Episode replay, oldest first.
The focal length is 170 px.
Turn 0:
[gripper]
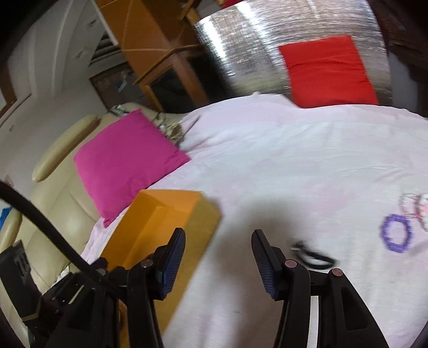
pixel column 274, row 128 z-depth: 44.8 cm.
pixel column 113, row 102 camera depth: 329.2 cm.
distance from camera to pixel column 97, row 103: 295.6 cm.
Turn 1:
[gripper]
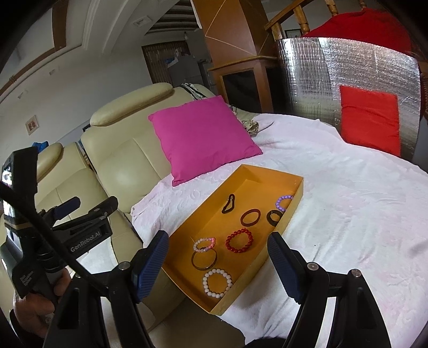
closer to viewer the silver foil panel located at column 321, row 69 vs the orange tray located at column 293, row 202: The orange tray.
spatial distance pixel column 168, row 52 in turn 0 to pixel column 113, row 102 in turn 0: 398.0 cm.
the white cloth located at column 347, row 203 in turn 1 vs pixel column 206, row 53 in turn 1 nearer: The white cloth located at column 347, row 203 in turn 1.
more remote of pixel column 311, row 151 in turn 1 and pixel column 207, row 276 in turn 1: Pixel column 311, row 151 in turn 1.
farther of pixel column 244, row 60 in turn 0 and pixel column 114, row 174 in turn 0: Pixel column 244, row 60 in turn 0.
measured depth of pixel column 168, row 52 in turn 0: 61.0 cm.
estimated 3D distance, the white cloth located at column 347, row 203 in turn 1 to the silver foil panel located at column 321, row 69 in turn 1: 90.5 cm.
